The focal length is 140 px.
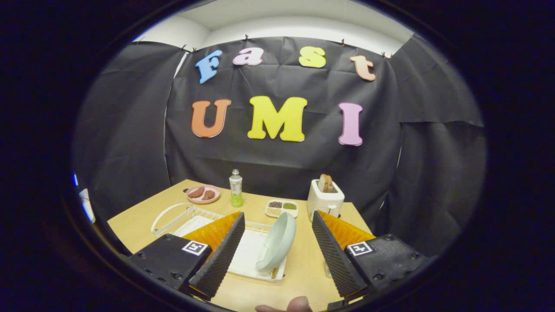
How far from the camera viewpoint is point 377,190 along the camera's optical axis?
74.8 centimetres

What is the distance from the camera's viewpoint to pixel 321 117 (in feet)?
2.397

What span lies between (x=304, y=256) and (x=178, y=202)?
68.5 cm

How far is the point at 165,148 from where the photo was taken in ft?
2.777

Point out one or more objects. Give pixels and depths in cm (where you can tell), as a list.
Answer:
- counter (303, 268)
- dish rack (249, 255): 33.4 cm

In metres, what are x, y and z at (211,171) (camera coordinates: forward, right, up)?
(0.870, -0.482, -0.096)

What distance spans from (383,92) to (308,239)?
101.8 centimetres

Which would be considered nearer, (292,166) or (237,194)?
(237,194)

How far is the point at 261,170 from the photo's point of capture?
2.732 feet

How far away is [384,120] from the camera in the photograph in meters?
0.661

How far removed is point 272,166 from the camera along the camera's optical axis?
81.9 cm

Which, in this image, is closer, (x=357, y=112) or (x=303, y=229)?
(x=303, y=229)

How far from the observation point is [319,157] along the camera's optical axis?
0.771 m

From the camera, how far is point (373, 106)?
2.114 ft

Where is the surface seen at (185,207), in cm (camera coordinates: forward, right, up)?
(54.5, -48.8, -27.9)

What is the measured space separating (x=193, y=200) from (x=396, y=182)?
1194mm

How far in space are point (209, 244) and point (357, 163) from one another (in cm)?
85.6
